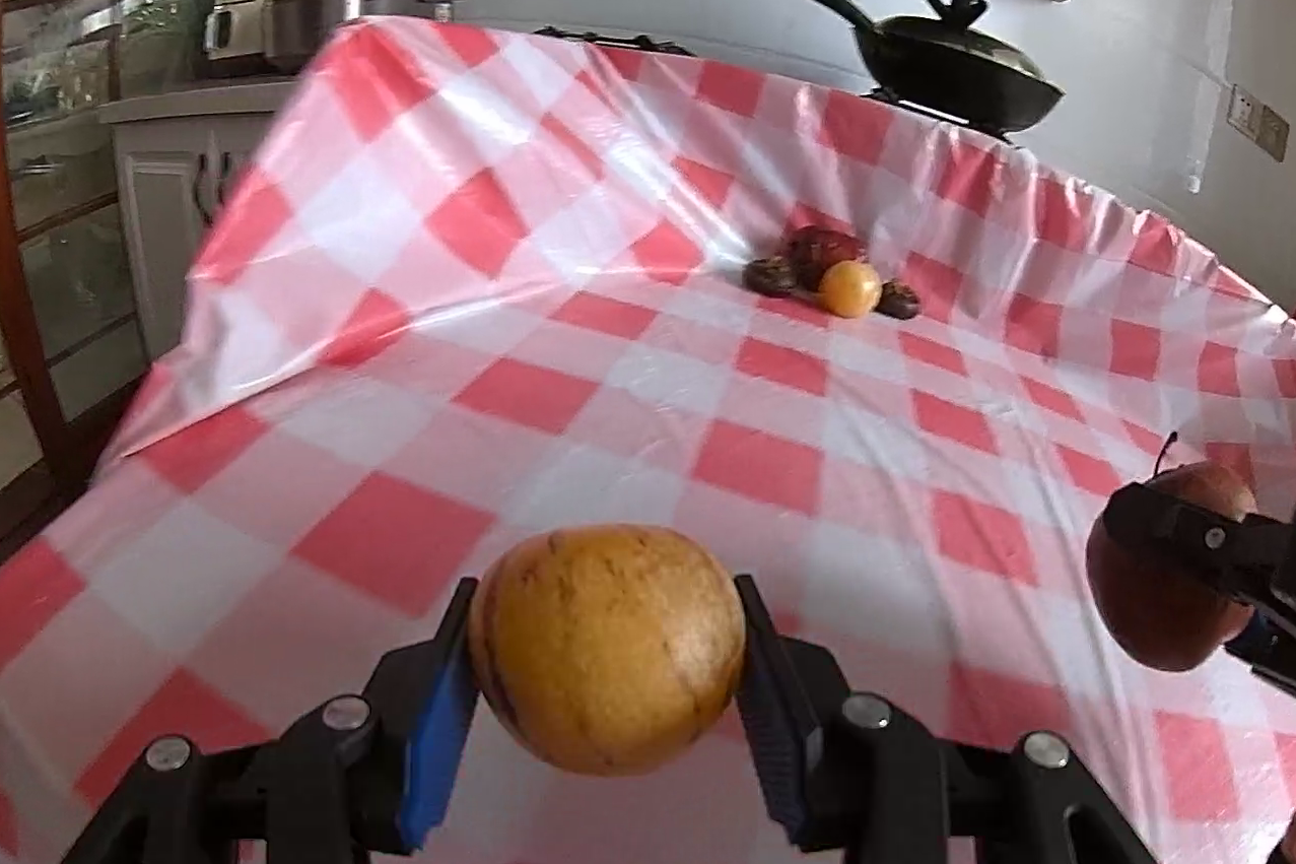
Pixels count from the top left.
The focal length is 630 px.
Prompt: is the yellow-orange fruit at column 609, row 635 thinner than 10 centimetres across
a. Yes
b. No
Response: a

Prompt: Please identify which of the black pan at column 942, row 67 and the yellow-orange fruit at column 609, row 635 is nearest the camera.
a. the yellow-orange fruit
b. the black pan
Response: a

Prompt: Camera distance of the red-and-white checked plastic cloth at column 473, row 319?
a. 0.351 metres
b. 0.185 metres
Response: a

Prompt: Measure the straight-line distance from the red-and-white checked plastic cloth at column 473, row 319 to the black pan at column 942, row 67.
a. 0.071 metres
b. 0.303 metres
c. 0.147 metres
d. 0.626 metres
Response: d

